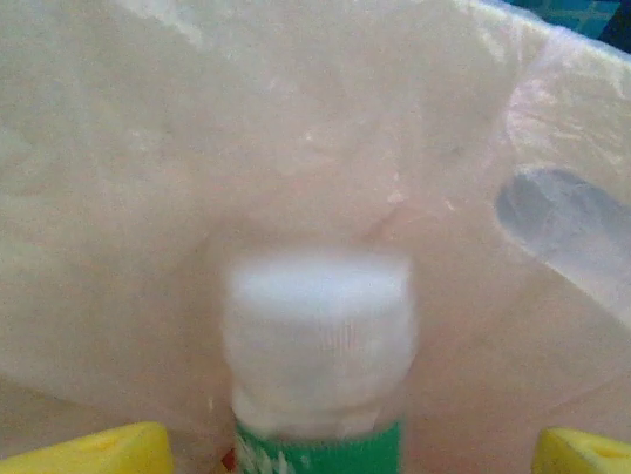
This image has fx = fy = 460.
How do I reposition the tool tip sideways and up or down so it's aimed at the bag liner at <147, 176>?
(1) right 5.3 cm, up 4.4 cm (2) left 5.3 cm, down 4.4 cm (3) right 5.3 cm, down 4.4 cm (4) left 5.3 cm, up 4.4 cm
4

